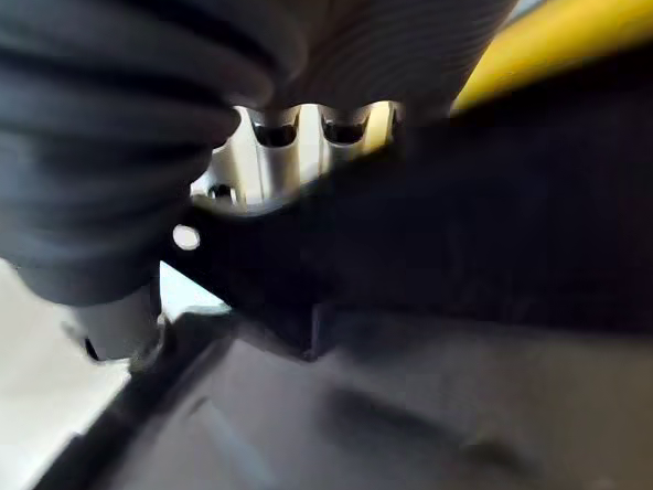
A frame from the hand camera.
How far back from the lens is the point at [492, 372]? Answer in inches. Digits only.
5.2
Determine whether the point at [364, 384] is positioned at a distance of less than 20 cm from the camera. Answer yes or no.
Yes.
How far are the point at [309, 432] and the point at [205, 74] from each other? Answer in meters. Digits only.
0.121
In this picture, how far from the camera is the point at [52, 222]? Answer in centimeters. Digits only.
6.8
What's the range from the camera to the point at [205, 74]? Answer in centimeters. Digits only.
5.9
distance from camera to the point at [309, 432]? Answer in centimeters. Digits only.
12.7
